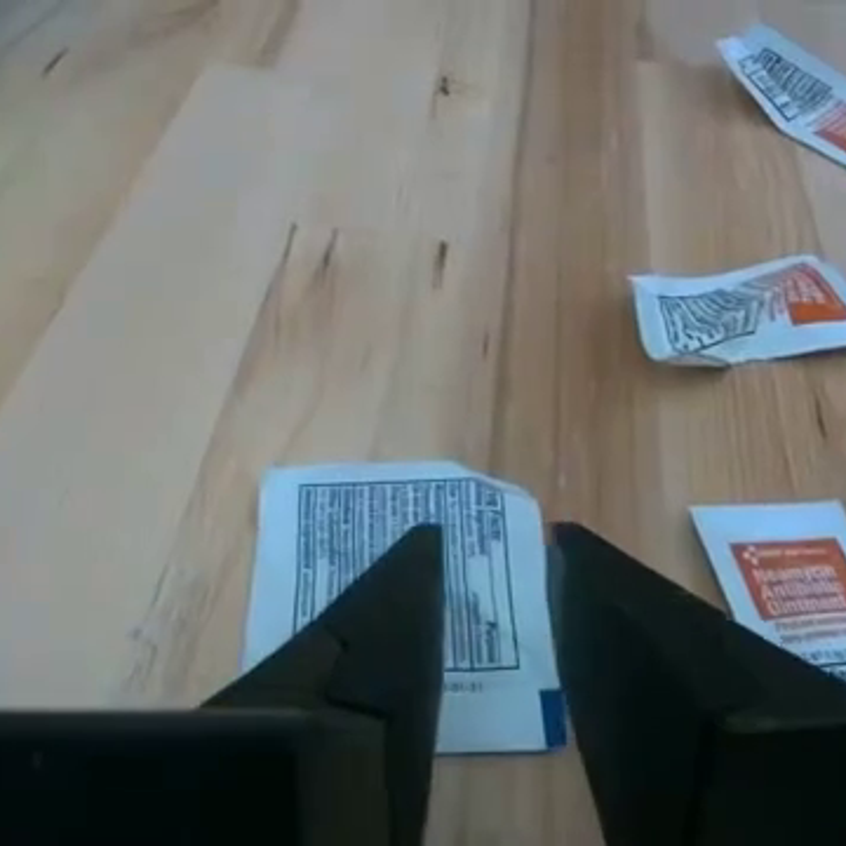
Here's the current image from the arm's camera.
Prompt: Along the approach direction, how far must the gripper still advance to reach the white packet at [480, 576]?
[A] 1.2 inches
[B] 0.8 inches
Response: [B] 0.8 inches

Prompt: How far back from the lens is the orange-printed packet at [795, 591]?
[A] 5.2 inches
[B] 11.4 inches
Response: [A] 5.2 inches

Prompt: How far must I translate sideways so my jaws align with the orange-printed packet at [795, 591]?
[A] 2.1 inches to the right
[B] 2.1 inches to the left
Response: [A] 2.1 inches to the right

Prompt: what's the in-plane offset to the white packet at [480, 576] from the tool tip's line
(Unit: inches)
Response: 0.1 inches to the left, 0.5 inches down

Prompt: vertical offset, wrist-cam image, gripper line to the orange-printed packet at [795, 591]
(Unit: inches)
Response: 0.6 inches down

